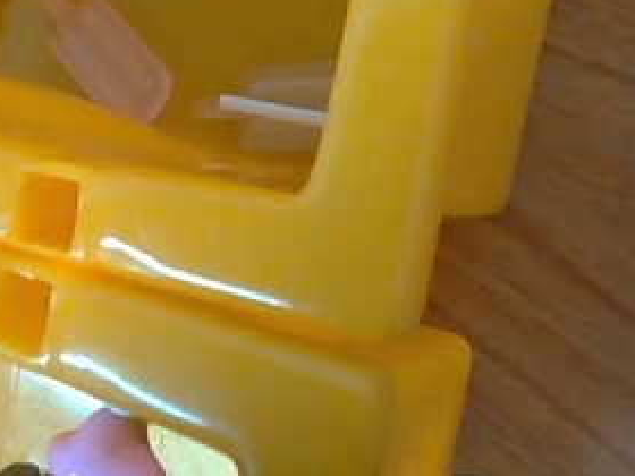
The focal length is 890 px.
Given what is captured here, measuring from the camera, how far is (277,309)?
89 millimetres

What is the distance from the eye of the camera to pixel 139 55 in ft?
0.548

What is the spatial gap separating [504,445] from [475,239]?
3.2 cm

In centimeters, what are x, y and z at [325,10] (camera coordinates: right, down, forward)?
(0.1, -3.9, 15.2)

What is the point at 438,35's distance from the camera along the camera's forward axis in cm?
8.4

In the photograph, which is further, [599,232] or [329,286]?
[599,232]

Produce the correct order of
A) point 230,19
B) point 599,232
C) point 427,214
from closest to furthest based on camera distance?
point 427,214 → point 599,232 → point 230,19

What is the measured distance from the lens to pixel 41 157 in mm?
97

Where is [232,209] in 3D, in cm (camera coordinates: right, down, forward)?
(-0.9, -0.3, 8.9)

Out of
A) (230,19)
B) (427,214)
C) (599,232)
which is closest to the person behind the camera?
(427,214)

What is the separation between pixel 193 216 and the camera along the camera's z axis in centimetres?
9.1

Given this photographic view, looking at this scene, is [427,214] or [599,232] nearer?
[427,214]

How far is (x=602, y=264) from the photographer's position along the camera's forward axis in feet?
0.448

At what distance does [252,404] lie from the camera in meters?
0.087

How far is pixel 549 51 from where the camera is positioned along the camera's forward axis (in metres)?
0.139

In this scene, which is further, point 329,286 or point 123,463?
point 123,463

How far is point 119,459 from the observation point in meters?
0.155

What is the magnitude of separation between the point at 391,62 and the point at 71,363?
0.045 m

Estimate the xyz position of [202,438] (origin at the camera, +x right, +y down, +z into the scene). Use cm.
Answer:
(-1.2, 2.0, 9.0)

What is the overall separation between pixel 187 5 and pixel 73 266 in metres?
0.083

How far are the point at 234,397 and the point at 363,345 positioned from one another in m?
0.014

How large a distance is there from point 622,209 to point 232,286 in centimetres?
7.1

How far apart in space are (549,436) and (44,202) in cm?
8.6
